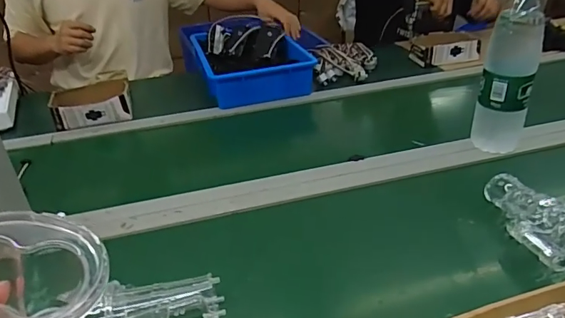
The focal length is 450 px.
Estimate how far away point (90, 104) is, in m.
1.059
